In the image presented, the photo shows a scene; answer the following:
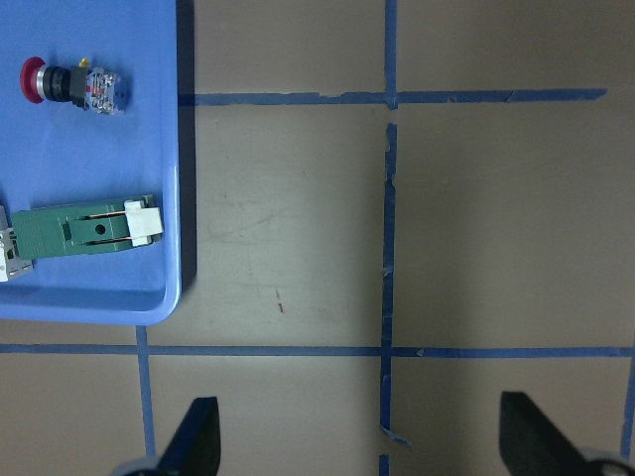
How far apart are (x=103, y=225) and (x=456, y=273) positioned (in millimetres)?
314

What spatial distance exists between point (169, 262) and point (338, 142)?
18.3 centimetres

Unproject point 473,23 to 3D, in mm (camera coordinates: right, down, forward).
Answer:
(127, -180, 384)

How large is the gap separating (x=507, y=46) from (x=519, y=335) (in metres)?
0.262

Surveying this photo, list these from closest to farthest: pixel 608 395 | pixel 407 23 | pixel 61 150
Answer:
1. pixel 407 23
2. pixel 61 150
3. pixel 608 395

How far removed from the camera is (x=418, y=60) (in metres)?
0.391

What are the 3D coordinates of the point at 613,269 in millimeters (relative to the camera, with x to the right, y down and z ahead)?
(269, 30, 422)

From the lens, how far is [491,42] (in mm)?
387

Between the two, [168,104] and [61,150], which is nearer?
[168,104]

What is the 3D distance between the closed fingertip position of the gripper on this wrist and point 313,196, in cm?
27.3

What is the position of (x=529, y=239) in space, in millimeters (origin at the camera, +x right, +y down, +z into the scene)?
(189, 2, 418)

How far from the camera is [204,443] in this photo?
0.129 metres

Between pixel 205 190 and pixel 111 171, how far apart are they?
87 millimetres

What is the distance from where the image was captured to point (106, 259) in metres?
0.430

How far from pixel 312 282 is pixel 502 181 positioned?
0.639ft

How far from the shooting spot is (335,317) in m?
0.437

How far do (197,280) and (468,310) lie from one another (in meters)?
0.257

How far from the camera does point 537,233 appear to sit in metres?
0.417

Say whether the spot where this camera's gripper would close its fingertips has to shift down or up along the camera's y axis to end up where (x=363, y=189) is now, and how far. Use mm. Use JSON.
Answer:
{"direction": "up", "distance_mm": 101}

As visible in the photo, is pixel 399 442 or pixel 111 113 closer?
pixel 111 113

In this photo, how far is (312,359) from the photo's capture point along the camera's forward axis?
1.463ft

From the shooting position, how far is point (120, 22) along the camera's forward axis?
393 millimetres

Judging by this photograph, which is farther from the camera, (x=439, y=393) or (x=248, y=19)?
(x=439, y=393)

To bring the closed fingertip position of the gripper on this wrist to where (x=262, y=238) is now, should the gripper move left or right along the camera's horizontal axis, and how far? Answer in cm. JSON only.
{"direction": "left", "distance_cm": 6.7}

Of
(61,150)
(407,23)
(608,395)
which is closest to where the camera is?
(407,23)

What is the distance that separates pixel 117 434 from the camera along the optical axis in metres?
0.468

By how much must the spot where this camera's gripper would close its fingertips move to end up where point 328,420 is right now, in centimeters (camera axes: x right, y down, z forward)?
(-0.5, 12.5, 29.8)
